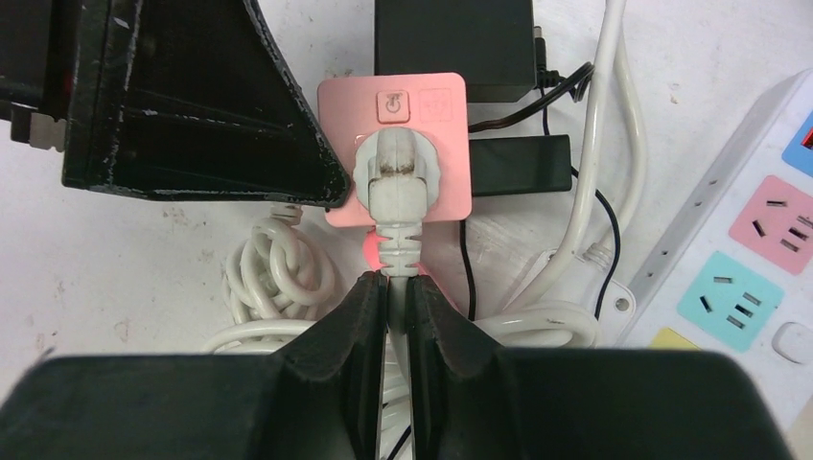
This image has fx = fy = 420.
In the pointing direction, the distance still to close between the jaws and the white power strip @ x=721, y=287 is 0.018 metres.
